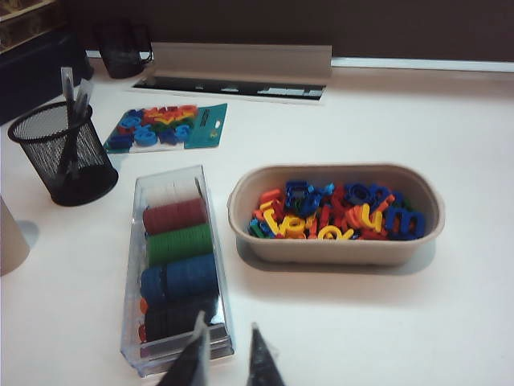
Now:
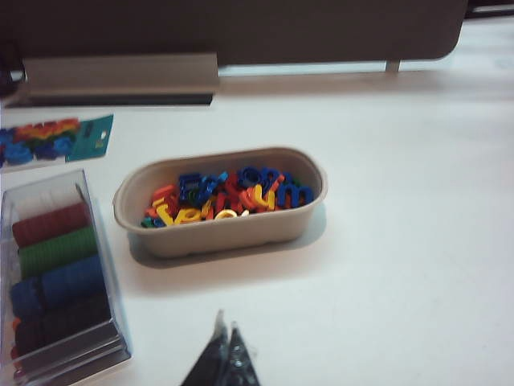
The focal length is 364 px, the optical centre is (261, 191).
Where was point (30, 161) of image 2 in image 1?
[154, 144]
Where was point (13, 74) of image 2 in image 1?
[141, 54]
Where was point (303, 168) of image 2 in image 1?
[416, 190]
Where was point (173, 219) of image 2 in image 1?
[278, 224]
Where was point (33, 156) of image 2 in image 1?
[157, 140]
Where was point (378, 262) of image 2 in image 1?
[489, 308]
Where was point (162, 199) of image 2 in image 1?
[269, 203]
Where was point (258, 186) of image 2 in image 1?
[365, 206]
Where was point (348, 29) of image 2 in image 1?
[485, 24]
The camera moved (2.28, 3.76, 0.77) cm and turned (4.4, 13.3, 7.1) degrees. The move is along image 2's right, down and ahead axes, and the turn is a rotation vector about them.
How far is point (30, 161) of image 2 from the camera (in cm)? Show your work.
Match in image 1: (154, 144)
Lens distortion: small
With the camera's turn undone = (154, 144) rotated by (-4.4, -13.3, -7.1) degrees = (51, 189)
Disparity in y = 189 - 161 = 28 px
Pixels from centre = 189 - 191 = -2 px
Depth = (focal length * move down - pixels from centre * move ahead) / disparity = (364 * 3.76 - (-2) * 0.77) / 28 = (1368.64 - (-1.54)) / 28 = 1370.18 / 28 = 48.9 cm
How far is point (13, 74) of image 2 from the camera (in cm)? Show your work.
Match in image 1: (141, 54)
Lens distortion: small
With the camera's turn undone = (141, 54) rotated by (-4.4, -13.3, -7.1) degrees = (26, 94)
Disparity in y = 94 - 74 = 20 px
Pixels from centre = 94 - 191 = -97 px
Depth = (focal length * move down - pixels from centre * move ahead) / disparity = (364 * 3.76 - (-97) * 0.77) / 20 = (1368.64 - (-74.69)) / 20 = 1443.33 / 20 = 72.2 cm
